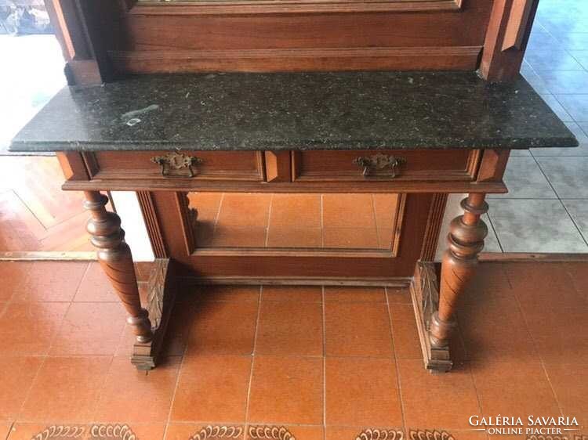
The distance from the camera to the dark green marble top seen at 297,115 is 150 cm.
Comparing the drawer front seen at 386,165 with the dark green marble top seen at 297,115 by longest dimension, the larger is the dark green marble top.
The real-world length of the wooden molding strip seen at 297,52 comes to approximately 84 cm.
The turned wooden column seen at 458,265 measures 8 cm across.
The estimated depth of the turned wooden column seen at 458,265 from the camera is 164 cm.
